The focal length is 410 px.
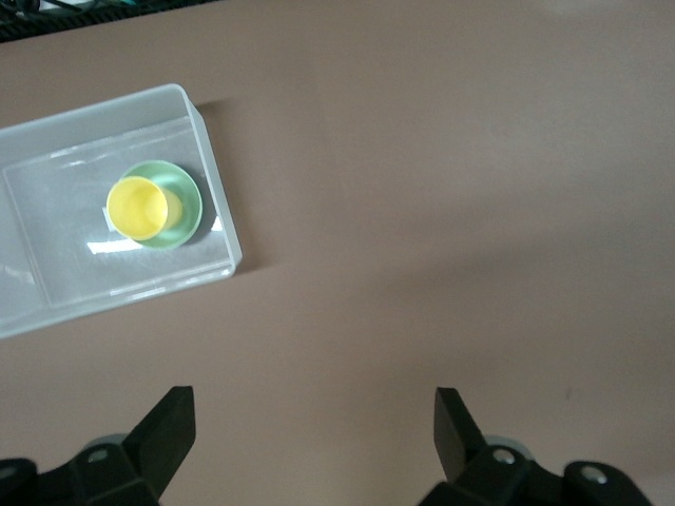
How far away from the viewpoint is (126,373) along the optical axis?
615 mm

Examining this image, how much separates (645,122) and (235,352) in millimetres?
708

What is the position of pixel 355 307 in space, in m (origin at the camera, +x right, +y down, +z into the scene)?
(0.023, 0.075, 0.618)

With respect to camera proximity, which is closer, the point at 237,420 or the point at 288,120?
the point at 288,120

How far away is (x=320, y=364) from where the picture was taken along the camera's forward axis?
24.59 inches

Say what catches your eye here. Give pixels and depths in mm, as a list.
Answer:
- cup [136,207]: 524 mm
- box [217,200]: 516 mm
- bowl [186,209]: 549 mm

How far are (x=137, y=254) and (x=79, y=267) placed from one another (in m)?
0.088

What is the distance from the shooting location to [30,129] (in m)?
0.494

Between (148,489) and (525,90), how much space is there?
2.191ft

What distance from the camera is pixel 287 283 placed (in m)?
0.611

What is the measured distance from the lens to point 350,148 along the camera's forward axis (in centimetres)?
59.6

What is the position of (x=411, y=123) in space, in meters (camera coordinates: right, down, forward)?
(0.104, -0.195, 0.596)

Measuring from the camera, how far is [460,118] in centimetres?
59.8

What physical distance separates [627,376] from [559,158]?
36.4cm

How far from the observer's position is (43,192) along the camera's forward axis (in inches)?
23.07

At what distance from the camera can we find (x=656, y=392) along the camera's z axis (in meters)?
0.651
